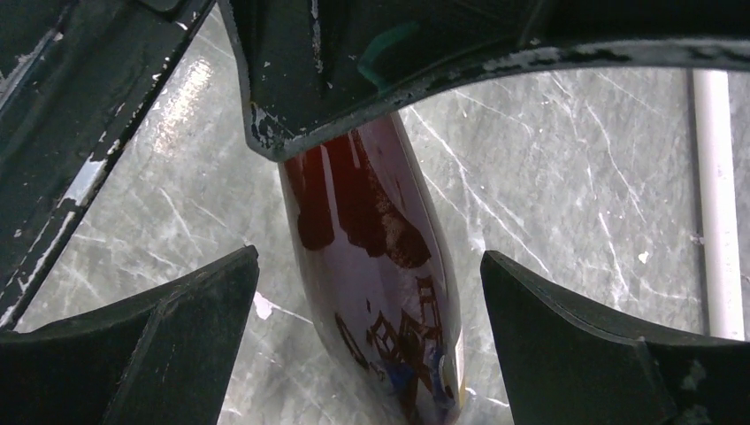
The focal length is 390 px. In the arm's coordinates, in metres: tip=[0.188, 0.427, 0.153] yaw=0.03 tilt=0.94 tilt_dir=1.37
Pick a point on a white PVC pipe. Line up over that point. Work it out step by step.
White PVC pipe: pixel (709, 80)
Where the gripper would land: (320, 243)
Offset right in the image ≈ 0.376 m
Offset up in the image ≈ 0.154 m
Image right, in the arm's axes = (cos(yaw), sin(yaw)) = (cos(0.03), sin(0.03)) = (1.000, 0.030)
Image up, in the arm's axes = (-sin(yaw), cos(yaw)) = (-0.030, 1.000)
Move = offset right × image right + offset up × image up = 0.376 × (1.000, 0.030) + 0.154 × (-0.030, 1.000) = (0.371, 0.165) m
Goal = tip + move = (0.188, 0.427) + (0.371, 0.165) = (0.559, 0.592) m
Length of the move = √(0.371² + 0.165²) = 0.406 m
Lined up already (within 0.02 m)? 0.406 ≥ 0.02, so no
